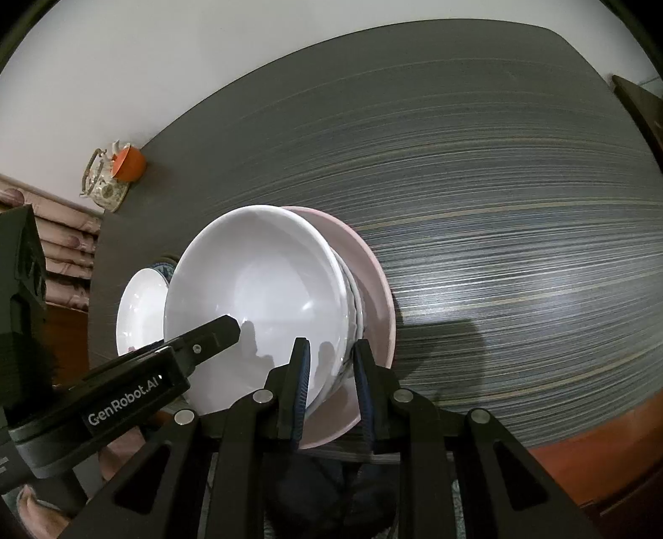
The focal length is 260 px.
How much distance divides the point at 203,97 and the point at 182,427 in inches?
21.73

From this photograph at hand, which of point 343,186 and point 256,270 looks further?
point 343,186

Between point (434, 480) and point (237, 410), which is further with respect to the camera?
point (237, 410)

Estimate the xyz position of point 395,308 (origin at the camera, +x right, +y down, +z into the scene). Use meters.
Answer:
(0.047, 0.028, 0.185)

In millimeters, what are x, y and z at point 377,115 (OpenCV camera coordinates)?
(47, -157, 229)

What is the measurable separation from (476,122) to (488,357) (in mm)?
206

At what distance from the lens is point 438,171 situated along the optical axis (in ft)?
0.635

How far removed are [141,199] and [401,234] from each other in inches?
18.78

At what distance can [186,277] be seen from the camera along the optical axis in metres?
0.142

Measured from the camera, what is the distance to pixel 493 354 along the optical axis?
149mm

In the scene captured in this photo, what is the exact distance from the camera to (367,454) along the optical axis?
167 mm

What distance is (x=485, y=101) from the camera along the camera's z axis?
188 mm

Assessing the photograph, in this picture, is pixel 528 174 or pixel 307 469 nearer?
pixel 528 174

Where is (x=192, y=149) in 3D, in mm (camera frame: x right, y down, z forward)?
(-225, -199, 349)

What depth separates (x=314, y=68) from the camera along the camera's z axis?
28.7cm

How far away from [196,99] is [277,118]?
0.272 m

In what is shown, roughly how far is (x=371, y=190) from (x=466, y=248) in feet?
0.300

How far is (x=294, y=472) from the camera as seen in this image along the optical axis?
0.190 metres

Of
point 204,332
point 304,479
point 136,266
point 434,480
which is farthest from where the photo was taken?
point 136,266

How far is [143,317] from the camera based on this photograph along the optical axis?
275mm

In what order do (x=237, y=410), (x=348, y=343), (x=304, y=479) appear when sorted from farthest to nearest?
(x=304, y=479)
(x=348, y=343)
(x=237, y=410)

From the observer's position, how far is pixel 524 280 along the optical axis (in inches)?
5.92

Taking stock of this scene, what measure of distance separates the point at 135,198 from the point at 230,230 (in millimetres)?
468
